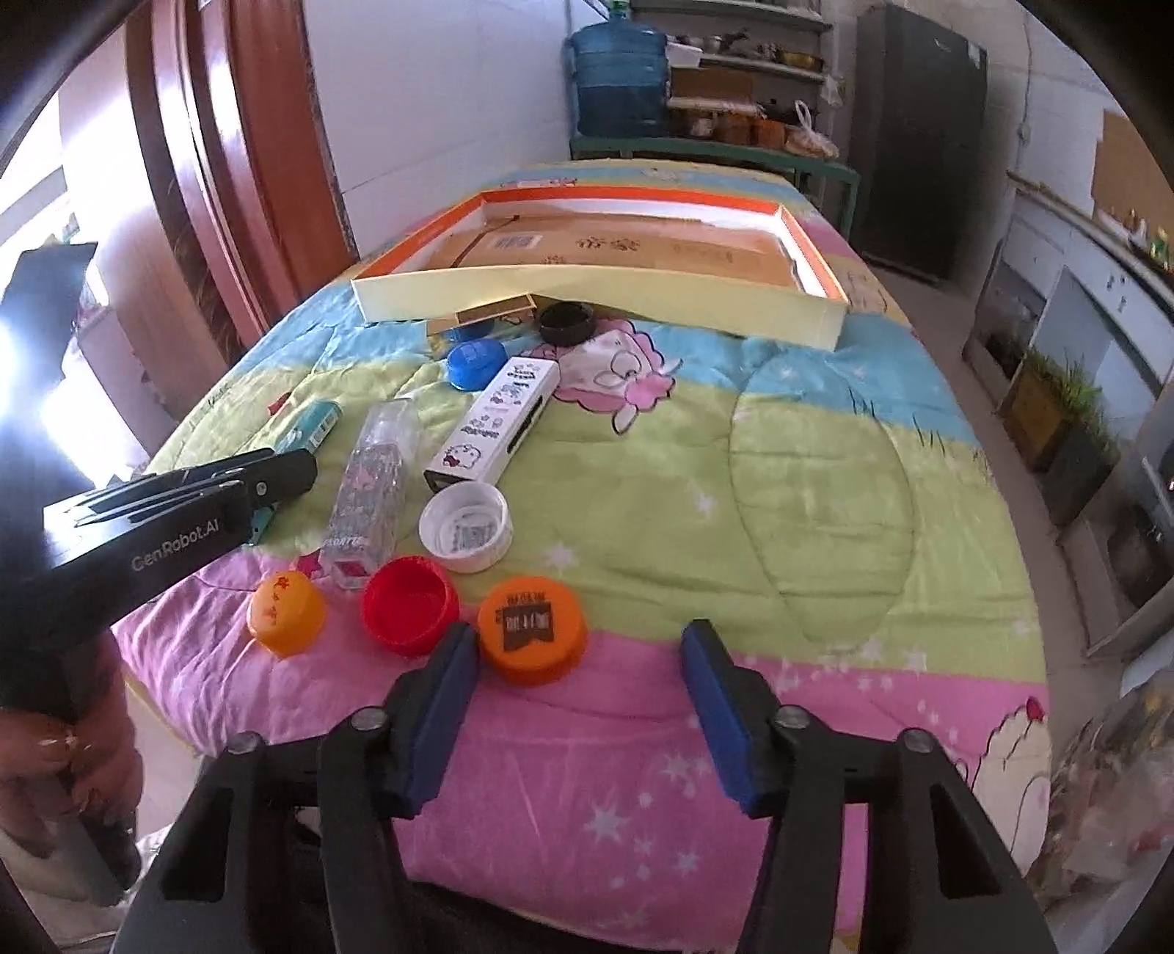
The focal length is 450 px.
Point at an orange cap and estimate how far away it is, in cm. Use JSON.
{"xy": [532, 627], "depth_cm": 11.7}
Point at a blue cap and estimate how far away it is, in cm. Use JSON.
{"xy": [475, 362], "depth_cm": 19.7}
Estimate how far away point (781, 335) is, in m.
0.213
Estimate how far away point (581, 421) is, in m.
0.183
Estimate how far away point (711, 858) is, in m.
0.084
